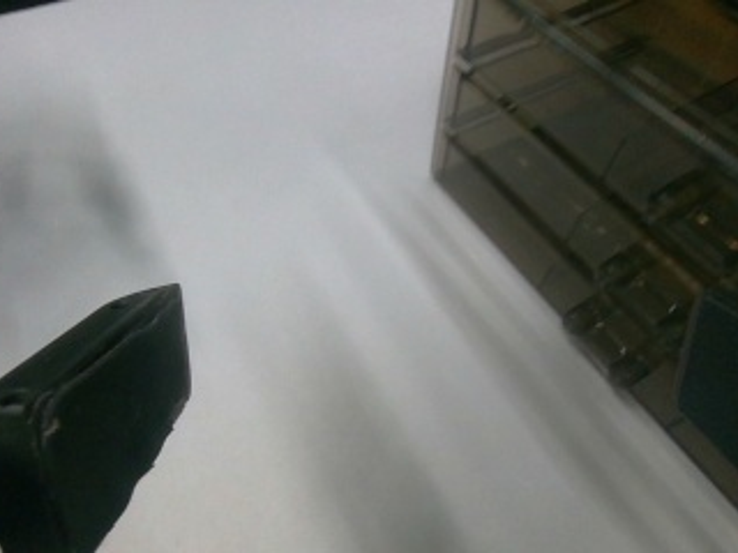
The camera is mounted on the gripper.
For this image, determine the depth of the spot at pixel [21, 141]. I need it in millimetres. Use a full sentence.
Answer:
The distance between the lens and the spot at pixel [21, 141] is 271 mm.
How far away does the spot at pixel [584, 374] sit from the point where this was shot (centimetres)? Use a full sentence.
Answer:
The depth of the spot at pixel [584, 374] is 19.9 cm.
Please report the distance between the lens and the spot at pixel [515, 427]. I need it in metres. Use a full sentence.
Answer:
The spot at pixel [515, 427] is at a depth of 0.188 m.
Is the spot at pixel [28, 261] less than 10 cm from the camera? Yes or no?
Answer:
no
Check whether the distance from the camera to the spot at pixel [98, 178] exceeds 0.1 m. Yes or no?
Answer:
yes
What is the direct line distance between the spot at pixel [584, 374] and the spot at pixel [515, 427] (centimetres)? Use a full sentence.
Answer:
The straight-line distance between the spot at pixel [584, 374] and the spot at pixel [515, 427] is 3.7 cm.
